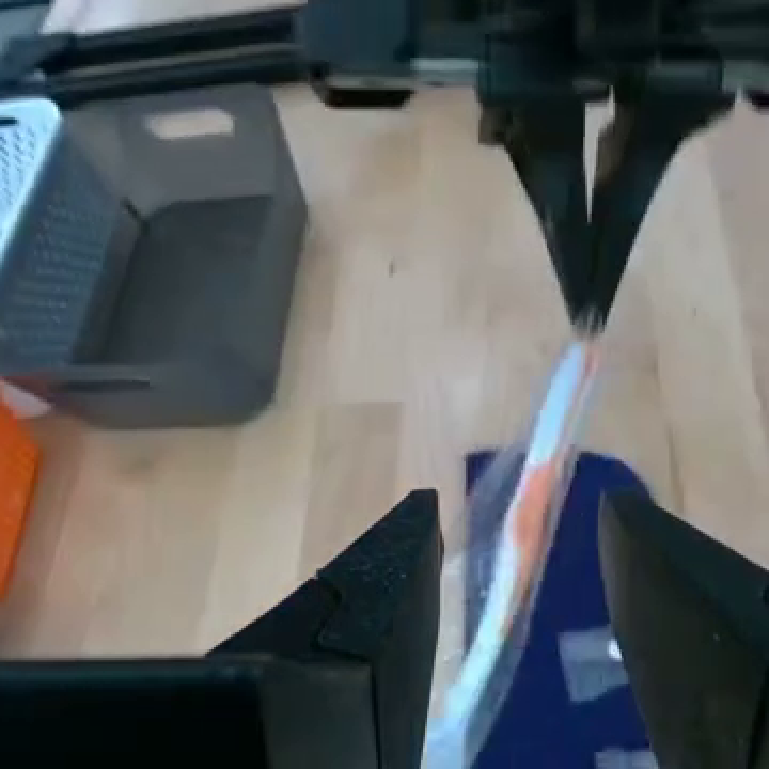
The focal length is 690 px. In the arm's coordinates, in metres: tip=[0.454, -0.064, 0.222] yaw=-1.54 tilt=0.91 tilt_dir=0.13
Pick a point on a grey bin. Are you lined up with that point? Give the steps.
Grey bin: at (195, 370)
Spot straight below the gripper: (543, 703)
Error right in the picture ≈ -0.154 m
Error up in the picture ≈ 0.141 m
Picture right, in the arm's axes = (cos(yaw), sin(yaw)) = (cos(-1.54), sin(-1.54)) = (0.031, -1.000)
Picture up, in the arm's axes = (-sin(yaw), cos(yaw)) = (1.000, 0.031)
Move = error right × picture right + error up × picture up = -0.154 × (0.031, -1.000) + 0.141 × (1.000, 0.031) = (0.136, 0.158) m
Goal = tip + move = (0.454, -0.064) + (0.136, 0.158) = (0.590, 0.094) m
Distance to move = √(0.136² + 0.158²) = 0.208 m
Lined up (within 0.02 m)? 0.208 ≥ 0.02, so no
